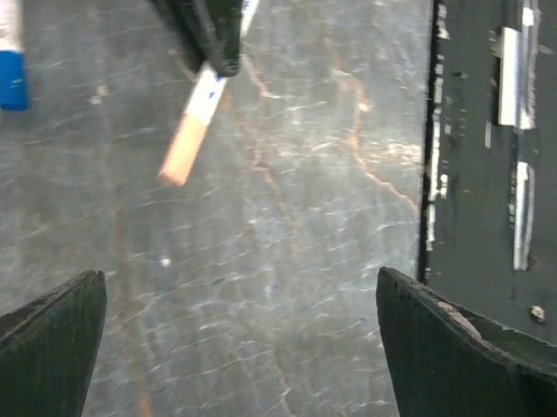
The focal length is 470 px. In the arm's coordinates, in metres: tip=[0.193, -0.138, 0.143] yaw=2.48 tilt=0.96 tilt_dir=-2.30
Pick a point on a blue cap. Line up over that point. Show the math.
Blue cap: at (9, 59)
Going straight down, the gripper lands at: (223, 270)
Offset right in the image ≈ -0.120 m
Offset up in the image ≈ 0.120 m
Image right, in the arm's axes = (cos(yaw), sin(yaw)) = (cos(2.48), sin(2.48)) = (-0.789, 0.614)
Image up, in the arm's axes = (-sin(yaw), cos(yaw)) = (-0.614, -0.789)
Move = offset right × image right + offset up × image up = -0.120 × (-0.789, 0.614) + 0.120 × (-0.614, -0.789) = (0.021, -0.168) m
Target = tip + move = (0.193, -0.138) + (0.021, -0.168) = (0.214, -0.306) m
Length of the move = √(0.021² + (-0.168)²) = 0.169 m
Lined up to begin with (within 0.02 m)? 0.169 ≥ 0.02, so no
